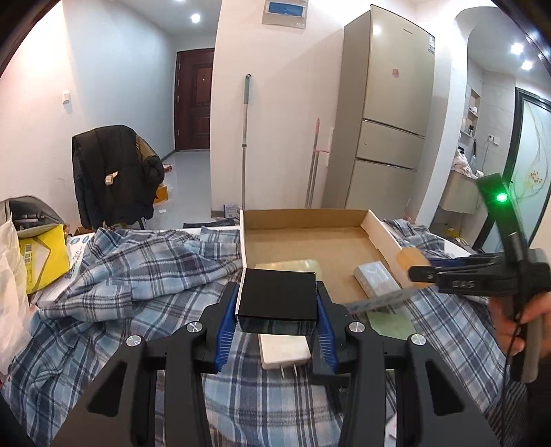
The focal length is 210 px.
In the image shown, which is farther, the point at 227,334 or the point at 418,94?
the point at 418,94

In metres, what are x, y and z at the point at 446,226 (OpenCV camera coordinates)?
(2.212, -0.070, 2.074)

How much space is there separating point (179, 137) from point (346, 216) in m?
4.204

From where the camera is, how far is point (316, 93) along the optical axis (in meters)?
1.295

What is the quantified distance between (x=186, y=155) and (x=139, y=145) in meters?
2.740

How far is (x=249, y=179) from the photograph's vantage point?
1.629 meters

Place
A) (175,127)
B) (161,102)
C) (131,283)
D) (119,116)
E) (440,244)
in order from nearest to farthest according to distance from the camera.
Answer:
(131,283) < (440,244) < (119,116) < (161,102) < (175,127)

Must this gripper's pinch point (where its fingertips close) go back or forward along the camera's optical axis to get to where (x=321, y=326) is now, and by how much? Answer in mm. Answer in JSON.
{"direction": "back", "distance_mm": 46}

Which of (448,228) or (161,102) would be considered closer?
(448,228)

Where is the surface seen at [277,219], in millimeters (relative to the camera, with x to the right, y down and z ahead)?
(4, -21, 348)

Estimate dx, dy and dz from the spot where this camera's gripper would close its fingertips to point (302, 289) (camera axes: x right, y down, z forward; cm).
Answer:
(1.4, -0.6, -2.7)

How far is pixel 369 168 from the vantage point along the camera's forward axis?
1.172 m

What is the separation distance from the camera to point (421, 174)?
1.383m

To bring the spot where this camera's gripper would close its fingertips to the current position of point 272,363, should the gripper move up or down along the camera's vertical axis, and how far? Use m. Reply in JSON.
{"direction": "down", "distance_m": 0.084}

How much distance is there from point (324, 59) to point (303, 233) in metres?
1.527

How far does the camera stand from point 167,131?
10.364 feet

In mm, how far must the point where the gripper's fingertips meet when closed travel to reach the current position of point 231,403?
125

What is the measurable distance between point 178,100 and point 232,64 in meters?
2.869

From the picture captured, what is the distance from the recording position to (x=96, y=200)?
961 mm

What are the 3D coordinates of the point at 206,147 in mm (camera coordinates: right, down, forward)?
(-1330, -1647, 3743)

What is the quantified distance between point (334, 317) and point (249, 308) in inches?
1.54

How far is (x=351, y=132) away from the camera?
1169 millimetres

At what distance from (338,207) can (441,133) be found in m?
1.048

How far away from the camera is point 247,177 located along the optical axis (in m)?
1.615

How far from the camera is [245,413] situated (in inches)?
5.28

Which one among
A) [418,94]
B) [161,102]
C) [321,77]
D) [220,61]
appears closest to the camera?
[418,94]

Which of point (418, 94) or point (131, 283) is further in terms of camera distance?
point (418, 94)
